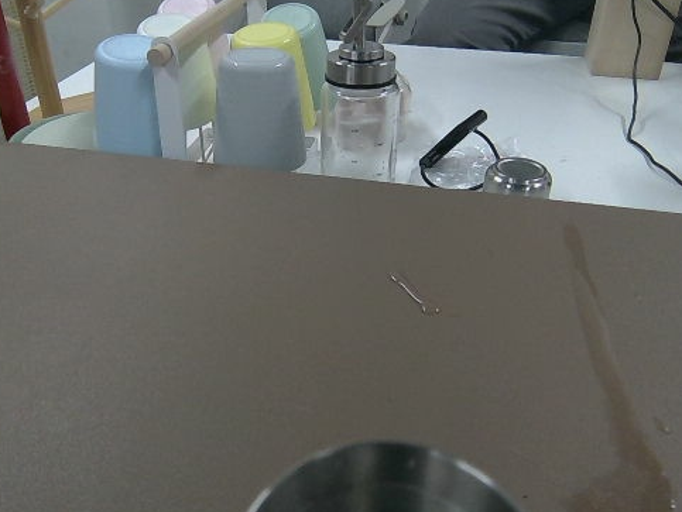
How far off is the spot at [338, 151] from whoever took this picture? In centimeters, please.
Around 49.2 cm
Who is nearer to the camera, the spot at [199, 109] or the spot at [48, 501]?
The spot at [48, 501]
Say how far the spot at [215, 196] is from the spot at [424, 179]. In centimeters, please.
Around 27.7 cm
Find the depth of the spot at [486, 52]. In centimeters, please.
Around 104.9 cm
